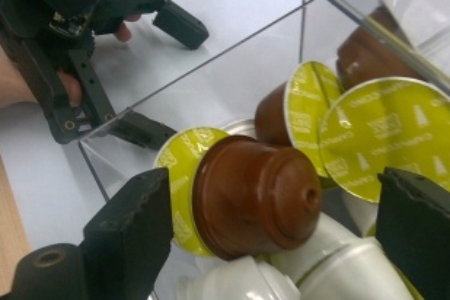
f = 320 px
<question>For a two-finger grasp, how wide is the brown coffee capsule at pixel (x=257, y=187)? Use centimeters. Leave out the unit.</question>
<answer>4.6</answer>
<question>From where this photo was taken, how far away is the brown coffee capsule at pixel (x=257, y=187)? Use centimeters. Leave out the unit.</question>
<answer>10.4</answer>
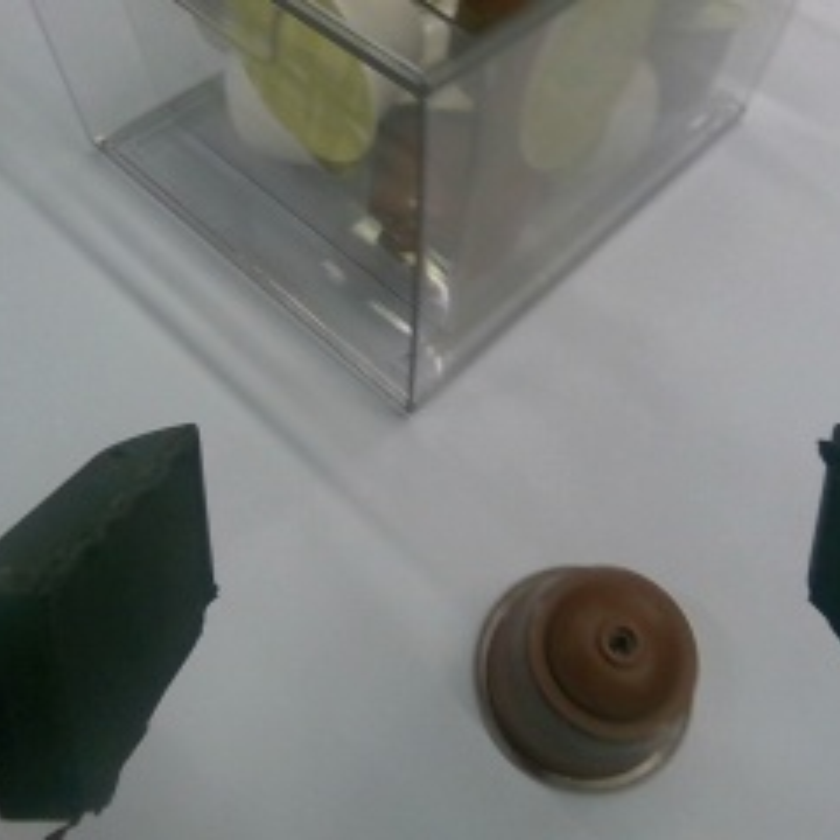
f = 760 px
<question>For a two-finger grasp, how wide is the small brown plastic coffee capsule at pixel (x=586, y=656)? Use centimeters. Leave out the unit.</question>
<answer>5.0</answer>
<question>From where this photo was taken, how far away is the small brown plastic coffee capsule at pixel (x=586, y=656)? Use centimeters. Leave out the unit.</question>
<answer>15.7</answer>
